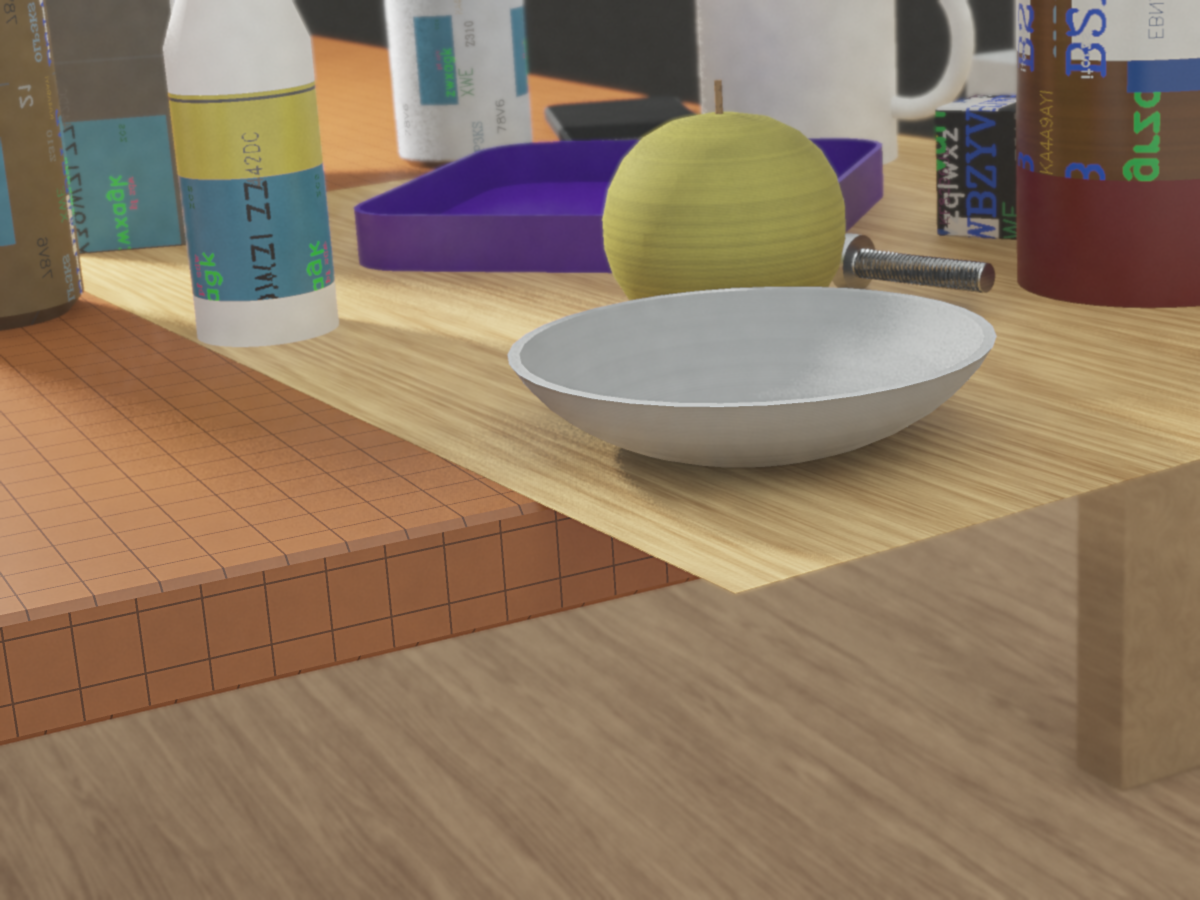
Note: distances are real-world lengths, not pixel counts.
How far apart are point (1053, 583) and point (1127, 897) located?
2.852 feet

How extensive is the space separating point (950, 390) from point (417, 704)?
2.143 m

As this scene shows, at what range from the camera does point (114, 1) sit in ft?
2.693

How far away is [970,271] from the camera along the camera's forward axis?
65.8 cm

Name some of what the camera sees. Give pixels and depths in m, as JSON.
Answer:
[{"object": "bolt", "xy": [908, 269], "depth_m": 0.675}]

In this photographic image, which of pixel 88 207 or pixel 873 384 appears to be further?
pixel 88 207

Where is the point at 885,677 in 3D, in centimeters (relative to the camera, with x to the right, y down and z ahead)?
(35.5, 28.3, 258.8)

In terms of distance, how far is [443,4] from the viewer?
0.979 metres

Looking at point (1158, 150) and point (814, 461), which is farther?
point (1158, 150)

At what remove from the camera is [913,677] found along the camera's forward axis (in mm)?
2583

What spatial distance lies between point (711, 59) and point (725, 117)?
12.59 inches

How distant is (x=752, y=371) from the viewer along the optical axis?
1.898 feet

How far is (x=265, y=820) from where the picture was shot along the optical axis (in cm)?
231.3

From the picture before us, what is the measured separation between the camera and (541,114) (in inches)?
46.31

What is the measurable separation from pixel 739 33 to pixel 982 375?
37.1 centimetres

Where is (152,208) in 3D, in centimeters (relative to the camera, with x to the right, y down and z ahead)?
(-18.2, -9.8, 84.5)

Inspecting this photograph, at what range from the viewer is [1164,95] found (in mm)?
628

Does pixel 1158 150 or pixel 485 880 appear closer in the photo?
pixel 1158 150
